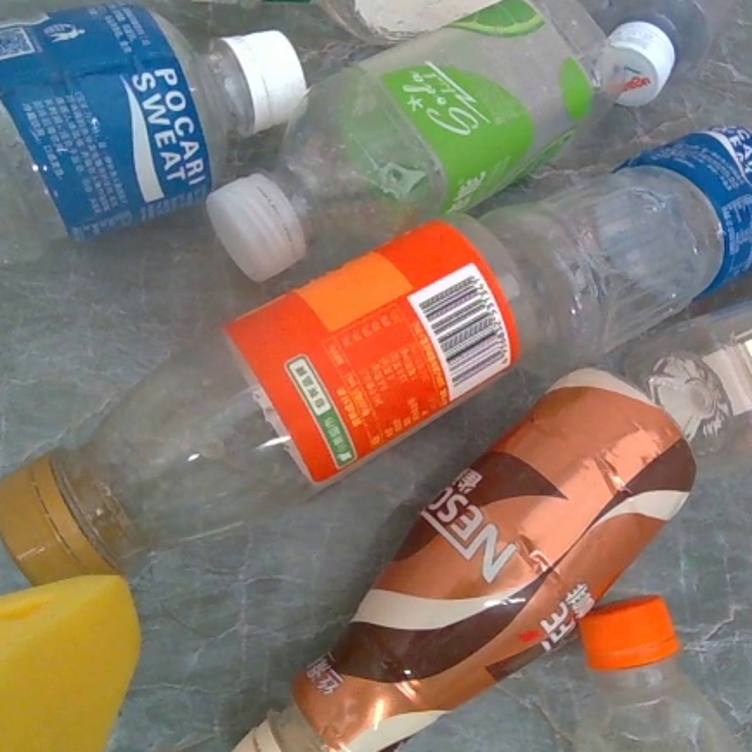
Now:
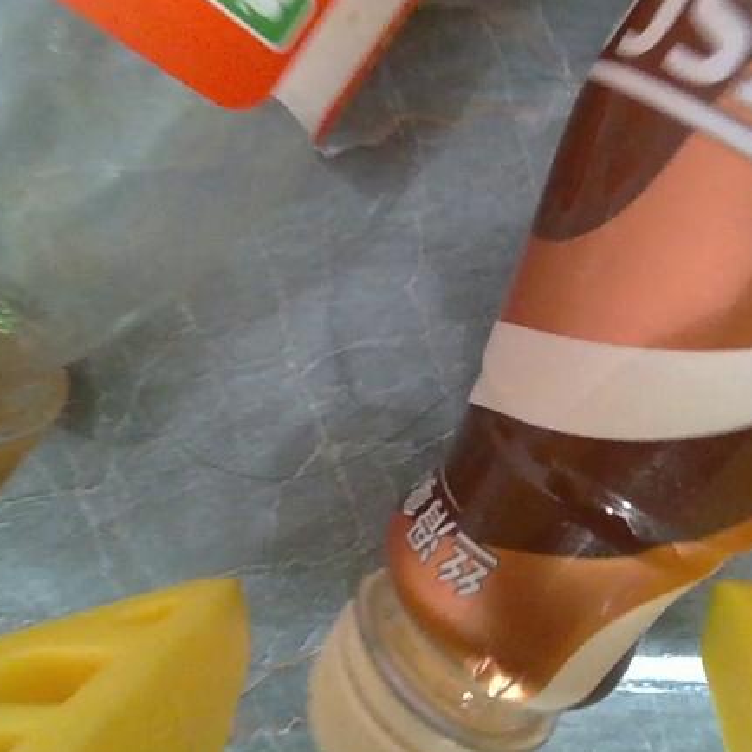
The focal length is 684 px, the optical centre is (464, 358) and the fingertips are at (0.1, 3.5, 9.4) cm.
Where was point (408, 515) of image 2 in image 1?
[309, 667]
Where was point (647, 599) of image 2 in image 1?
[396, 710]
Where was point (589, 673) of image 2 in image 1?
[362, 744]
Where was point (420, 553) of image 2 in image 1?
[311, 679]
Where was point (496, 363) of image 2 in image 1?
[364, 601]
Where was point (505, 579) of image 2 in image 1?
[345, 690]
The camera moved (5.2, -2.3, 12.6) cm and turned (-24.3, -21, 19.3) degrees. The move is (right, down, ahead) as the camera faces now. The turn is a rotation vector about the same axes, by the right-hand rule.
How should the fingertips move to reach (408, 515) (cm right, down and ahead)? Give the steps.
Same point in image 1: (309, 667)
Lens distortion: small
Corrected for the turn = (309, 667) rotated by (24.3, 21, -19.3) degrees = (619, 350)
Shift in x = 619 − 408 = 211 px
Pixels from centre = 619 − 464 = 155 px
Depth = (focal length × move right − pixels from centre × move ahead) / shift = (684 × 5.2 − 155 × 12.6) / 211 = (3556.8 − 1953) / 211 = 1603.8 / 211 = 7.6 cm
Right of the camera = (x − centre x) × depth / focal length = (408 − 464) × 7.6 / 684 = -0.6 cm
Down from the camera = (y − centre y) × depth / focal length = (515 − 358) × 7.6 / 684 = 1.7 cm
Offset = (right, down, depth) − fingertips = (-0.6, 1.7, 7.6) − (0.1, 3.5, 9.4) = (-0.7, -1.8, -1.8) cm
If I closed now, would that point be between the fingertips? no
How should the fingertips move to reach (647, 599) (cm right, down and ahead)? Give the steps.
Same point in image 1: (396, 710)
Lens distortion: small
Corrected for the turn = (396, 710) rotated by (24.3, 21, -19.3) degrees = (712, 365)
Shift in y = 365 − 599 = -234 px
Pixels from centre = 365 − 358 = 7 px
Depth = (focal length × move down − pixels from centre × move ahead) / shift = (684 × (-2.3) − 7 × 12.6) / (-234) = (-1573.2 − 88.2) / (-234) = -1661.4 / (-234) = 7.1 cm
Right of the camera = (x − centre x) × depth / focal length = (647 − 464) × 7.1 / 684 = 1.9 cm
Down from the camera = (y − centre y) × depth / focal length = (599 − 358) × 7.1 / 684 = 2.5 cm
Offset = (right, down, depth) − fingertips = (1.9, 2.5, 7.1) − (0.1, 3.5, 9.4) = (1.8, -1.0, -2.3) cm
If I closed now, would that point be between the fingertips? maybe
